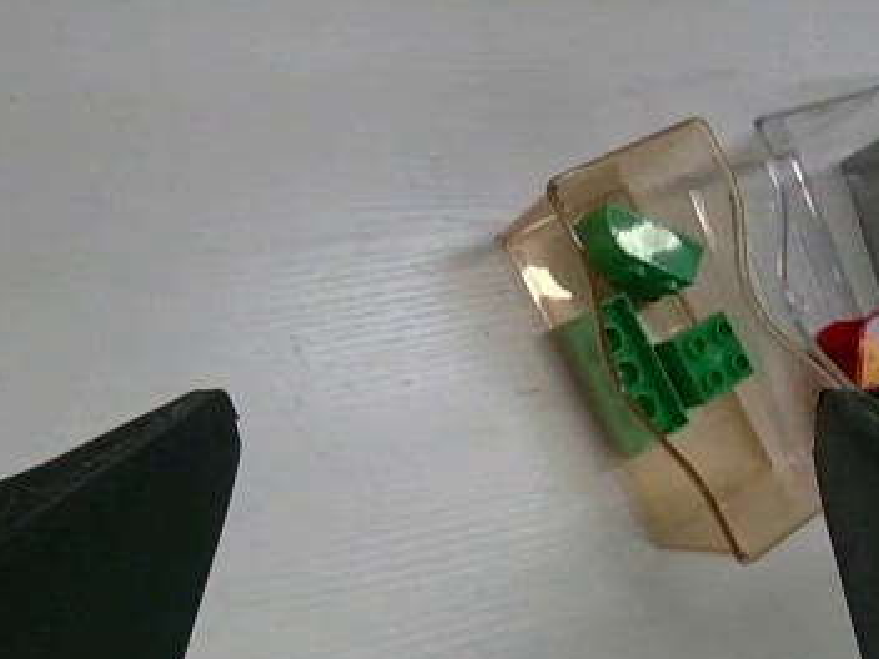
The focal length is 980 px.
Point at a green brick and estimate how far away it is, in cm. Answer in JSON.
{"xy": [707, 365], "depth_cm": 41.9}
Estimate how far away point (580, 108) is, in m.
0.450
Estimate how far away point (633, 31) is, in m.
0.471
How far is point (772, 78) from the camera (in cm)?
50.1
